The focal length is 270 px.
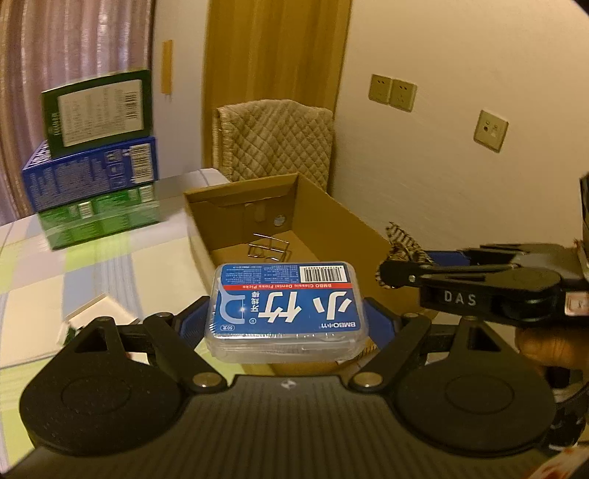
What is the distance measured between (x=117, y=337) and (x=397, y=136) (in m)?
0.880

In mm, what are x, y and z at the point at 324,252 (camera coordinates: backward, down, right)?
(-485, 31, 63)

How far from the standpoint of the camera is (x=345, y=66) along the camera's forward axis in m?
0.837

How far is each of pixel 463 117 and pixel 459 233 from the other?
335 mm

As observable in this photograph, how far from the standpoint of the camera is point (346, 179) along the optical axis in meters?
1.007

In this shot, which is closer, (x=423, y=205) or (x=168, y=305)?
(x=168, y=305)

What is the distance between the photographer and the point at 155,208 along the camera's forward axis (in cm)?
51.4

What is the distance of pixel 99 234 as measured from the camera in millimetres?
467

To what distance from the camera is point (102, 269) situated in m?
0.412

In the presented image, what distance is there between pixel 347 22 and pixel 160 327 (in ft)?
3.420

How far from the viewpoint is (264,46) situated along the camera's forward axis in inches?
25.48

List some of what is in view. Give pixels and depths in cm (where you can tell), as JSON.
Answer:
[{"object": "open cardboard box", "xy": [331, 206], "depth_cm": 43.4}, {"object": "desk", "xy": [33, 265]}]

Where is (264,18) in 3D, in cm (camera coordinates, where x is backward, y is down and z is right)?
(-59.4, -60.1, -6.7)

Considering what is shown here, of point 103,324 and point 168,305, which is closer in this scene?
point 103,324

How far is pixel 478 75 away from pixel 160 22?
125.8 centimetres

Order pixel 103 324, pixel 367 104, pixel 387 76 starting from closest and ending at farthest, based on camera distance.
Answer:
1. pixel 103 324
2. pixel 387 76
3. pixel 367 104

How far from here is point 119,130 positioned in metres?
0.392

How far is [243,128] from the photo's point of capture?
0.709 meters
